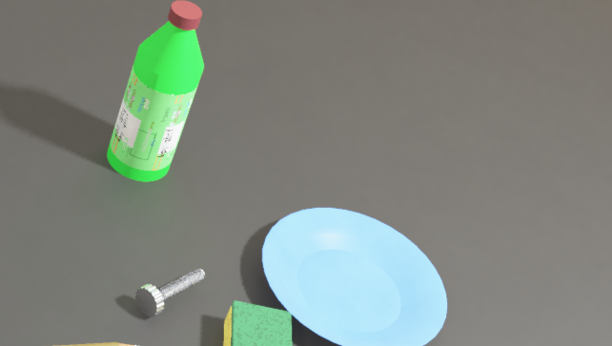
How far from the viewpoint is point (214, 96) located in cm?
138.2

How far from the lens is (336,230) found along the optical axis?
4.126ft

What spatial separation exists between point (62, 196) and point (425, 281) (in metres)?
0.374

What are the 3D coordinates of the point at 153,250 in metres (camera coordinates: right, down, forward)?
(-0.146, 0.074, 1.166)

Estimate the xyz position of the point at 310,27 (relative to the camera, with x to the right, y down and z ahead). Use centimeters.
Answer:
(0.6, -18.8, 156.2)

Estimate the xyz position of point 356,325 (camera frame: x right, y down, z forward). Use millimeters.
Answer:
(49, 148, 1174)

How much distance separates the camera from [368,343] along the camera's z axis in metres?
1.146

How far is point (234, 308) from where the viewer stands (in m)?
1.100

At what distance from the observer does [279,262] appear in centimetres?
119.1

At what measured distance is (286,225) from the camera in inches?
48.23

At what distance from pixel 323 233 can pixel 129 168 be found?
209 millimetres

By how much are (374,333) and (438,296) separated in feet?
0.286

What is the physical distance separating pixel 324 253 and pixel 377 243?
61mm

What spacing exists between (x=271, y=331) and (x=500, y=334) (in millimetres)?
275

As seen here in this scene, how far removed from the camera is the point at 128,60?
54.31 inches

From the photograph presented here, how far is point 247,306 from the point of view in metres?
1.107

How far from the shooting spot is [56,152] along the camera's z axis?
1.224 metres

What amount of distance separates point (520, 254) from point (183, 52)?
1.499 ft
